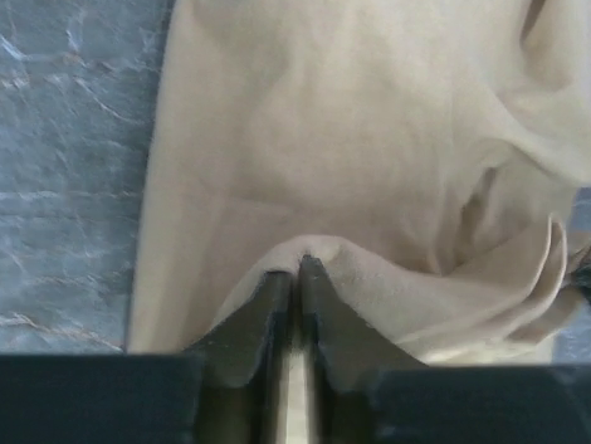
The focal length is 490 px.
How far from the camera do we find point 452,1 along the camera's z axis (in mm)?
187

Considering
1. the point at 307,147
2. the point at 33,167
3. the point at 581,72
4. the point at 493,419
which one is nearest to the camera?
the point at 493,419

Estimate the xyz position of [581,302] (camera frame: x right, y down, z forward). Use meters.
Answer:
(0.116, 0.033, 0.198)

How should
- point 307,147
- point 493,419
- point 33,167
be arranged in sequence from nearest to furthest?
point 493,419, point 33,167, point 307,147

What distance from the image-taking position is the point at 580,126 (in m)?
0.20

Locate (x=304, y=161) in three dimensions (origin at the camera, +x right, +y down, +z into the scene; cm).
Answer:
(0.3, -2.1, 17.3)

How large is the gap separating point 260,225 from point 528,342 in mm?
121

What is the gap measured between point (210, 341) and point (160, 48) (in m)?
0.11

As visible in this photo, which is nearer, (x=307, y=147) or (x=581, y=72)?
(x=307, y=147)

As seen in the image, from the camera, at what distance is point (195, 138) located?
0.16 meters

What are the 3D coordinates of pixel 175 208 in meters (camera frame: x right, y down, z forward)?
(-0.040, -0.005, 0.163)

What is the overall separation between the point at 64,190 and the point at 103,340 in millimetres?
53

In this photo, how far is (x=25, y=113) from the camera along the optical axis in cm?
14.5

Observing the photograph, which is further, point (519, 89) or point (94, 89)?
point (519, 89)

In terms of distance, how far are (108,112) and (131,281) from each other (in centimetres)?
5.7

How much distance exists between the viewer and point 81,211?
6.19 inches

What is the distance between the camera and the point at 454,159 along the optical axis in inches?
7.68

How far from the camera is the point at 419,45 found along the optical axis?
171mm

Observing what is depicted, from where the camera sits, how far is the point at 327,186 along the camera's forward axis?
7.11 inches

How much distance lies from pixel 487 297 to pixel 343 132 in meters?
0.08

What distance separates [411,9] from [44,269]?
149 mm

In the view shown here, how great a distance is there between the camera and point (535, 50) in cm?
20.5

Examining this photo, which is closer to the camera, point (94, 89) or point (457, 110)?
point (94, 89)
